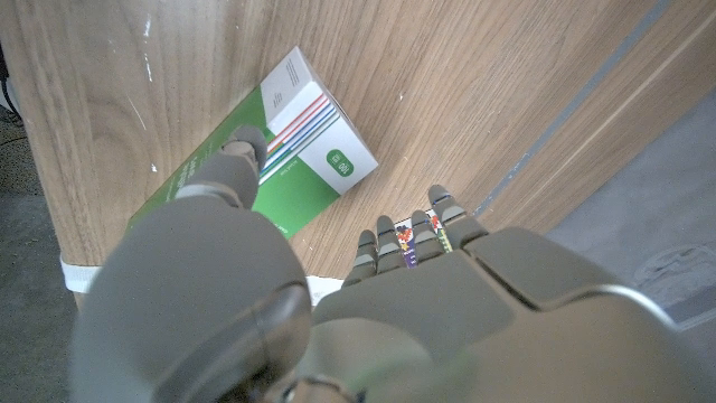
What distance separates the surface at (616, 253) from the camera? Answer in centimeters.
42.9 centimeters
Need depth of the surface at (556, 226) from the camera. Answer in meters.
0.510 meters
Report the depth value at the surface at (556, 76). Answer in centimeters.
26.1 centimeters
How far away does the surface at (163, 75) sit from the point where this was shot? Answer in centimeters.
16.0 centimeters
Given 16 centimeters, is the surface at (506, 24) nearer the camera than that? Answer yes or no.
no
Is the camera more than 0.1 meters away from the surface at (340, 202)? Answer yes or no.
yes
